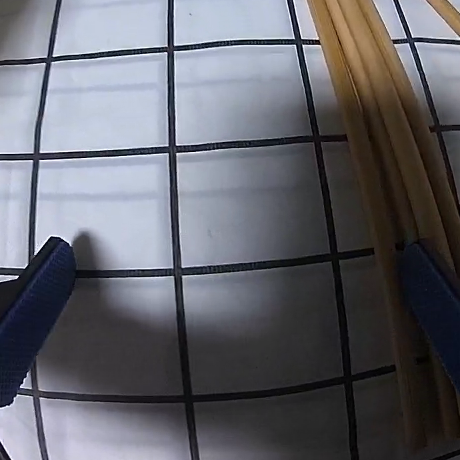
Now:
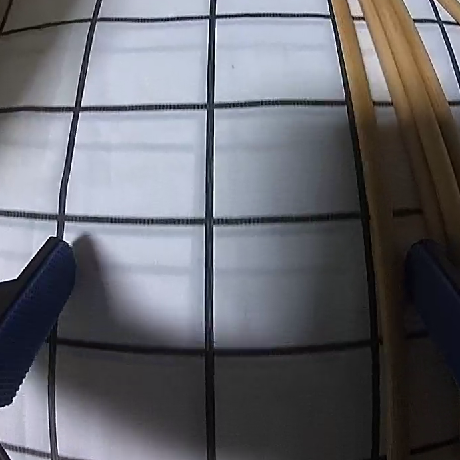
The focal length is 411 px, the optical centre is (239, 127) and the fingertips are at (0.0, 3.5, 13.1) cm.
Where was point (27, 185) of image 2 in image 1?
[4, 130]
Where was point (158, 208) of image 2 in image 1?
[125, 140]
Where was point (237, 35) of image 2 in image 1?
out of view
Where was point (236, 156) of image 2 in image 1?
[196, 90]
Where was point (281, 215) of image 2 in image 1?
[240, 140]
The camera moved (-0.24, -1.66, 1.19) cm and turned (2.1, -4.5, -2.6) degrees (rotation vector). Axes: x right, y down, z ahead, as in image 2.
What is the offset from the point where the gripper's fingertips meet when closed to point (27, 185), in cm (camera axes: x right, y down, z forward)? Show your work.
Match in image 1: (4, 130)
Lens distortion: too large to triangulate
Estimated depth ≈ 12.3 cm
Right of the camera ≈ -7.1 cm
Down from the camera ≈ 2.0 cm
From the fingertips = (right, down, depth) − fingertips = (-7.1, 2.0, 12.3) − (0.0, 3.5, 13.1) = (-7.1, -1.5, -0.8) cm
Between the fingers? no
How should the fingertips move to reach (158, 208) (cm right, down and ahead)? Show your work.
Match in image 1: (125, 140)
Lens distortion: small
Corrected for the turn = (125, 140) rotated by (-2.1, 4.5, 2.6) degrees = (158, 150)
Disparity in y = 150 − 208 = -58 px
Pixels from centre = 150 − 127 = 23 px
Depth = (focal length × move down − pixels from centre × move ahead) / disparity = (411 × (-1.66) − 23 × 1.19) / (-58) = (-682.26 − 27.37) / (-58) = -709.63 / (-58) = 12.2 cm
Right of the camera = (x − centre x) × depth / focal length = (158 − 239) × 12.2 / 411 = -2.4 cm
Down from the camera = (y − centre y) × depth / focal length = (208 − 127) × 12.2 / 411 = 2.4 cm
From the fingertips = (right, down, depth) − fingertips = (-2.4, 2.4, 12.2) − (0.0, 3.5, 13.1) = (-2.4, -1.1, -0.9) cm
Between the fingers? maybe
